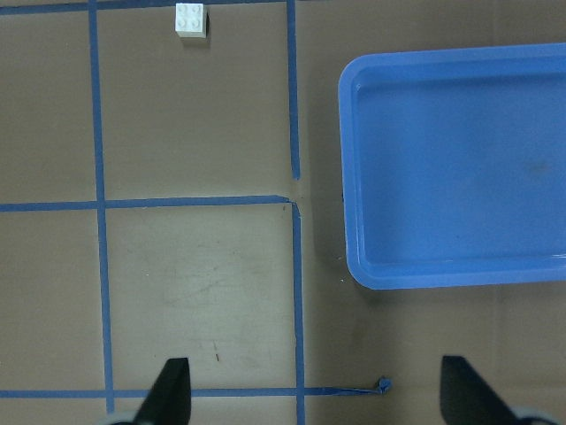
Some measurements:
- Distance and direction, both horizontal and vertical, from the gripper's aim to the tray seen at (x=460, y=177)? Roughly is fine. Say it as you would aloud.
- right: nineteen centimetres, then up: six centimetres
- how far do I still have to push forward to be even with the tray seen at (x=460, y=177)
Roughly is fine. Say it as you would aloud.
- thirty-four centimetres
